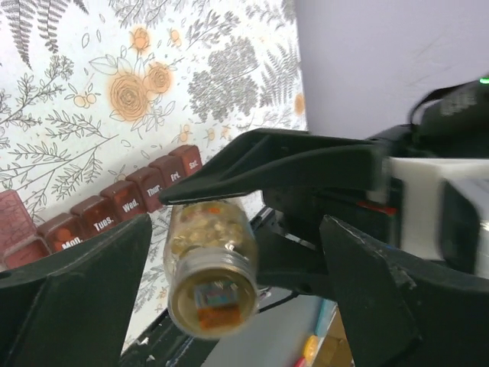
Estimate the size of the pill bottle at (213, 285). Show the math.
True size ≈ 6.9 cm
Opposite edges: (205, 202), (218, 338)
Apparent size = √((218 − 205)² + (338 − 202)²) = 137 px
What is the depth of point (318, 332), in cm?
79.7
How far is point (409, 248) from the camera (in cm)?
16.2
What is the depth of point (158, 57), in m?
0.301
